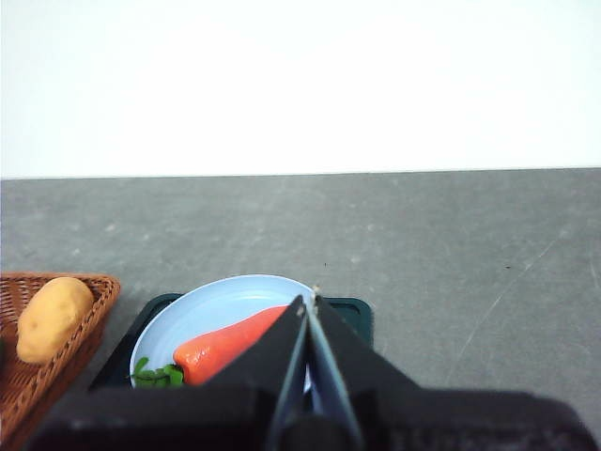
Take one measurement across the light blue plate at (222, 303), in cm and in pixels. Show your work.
Actual size ≈ 17.1 cm
Opposite edges: (134, 347), (287, 279)
Size in pixels = √((287 − 134)² + (347 − 279)²) = 167 px
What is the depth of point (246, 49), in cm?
70.6
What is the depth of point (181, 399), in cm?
5.6
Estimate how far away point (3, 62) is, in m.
0.78
